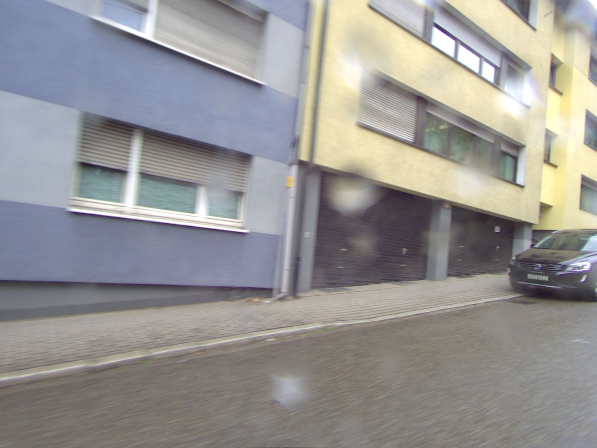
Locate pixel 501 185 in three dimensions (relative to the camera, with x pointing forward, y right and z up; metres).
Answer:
(12.57, 6.84, 1.25)

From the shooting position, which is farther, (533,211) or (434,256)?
(533,211)

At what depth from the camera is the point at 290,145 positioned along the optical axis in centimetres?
734

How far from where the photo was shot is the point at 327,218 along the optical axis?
880cm

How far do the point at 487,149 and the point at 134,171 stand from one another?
11.4 meters

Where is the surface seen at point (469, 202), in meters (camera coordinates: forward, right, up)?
(11.42, 5.23, 0.65)

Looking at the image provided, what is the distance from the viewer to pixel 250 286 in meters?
7.23

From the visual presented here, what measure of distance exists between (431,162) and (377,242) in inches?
106

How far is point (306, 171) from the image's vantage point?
25.6 ft

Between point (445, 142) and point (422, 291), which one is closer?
point (422, 291)

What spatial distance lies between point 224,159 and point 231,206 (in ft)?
2.91

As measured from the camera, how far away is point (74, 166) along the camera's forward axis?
557 cm

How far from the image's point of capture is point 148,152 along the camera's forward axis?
20.2 feet

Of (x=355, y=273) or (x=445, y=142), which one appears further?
(x=445, y=142)

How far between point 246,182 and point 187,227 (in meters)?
1.48

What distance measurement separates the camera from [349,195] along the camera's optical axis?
30.3 ft

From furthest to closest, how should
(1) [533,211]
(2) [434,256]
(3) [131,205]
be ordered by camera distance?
(1) [533,211] → (2) [434,256] → (3) [131,205]

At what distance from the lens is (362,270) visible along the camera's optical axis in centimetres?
947

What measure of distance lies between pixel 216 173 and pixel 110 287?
8.54 ft

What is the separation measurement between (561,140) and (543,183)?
6.30ft

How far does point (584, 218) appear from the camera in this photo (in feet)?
55.0

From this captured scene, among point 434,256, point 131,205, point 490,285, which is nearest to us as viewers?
point 131,205

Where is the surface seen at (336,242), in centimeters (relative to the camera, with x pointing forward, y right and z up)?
(900, 93, -43)
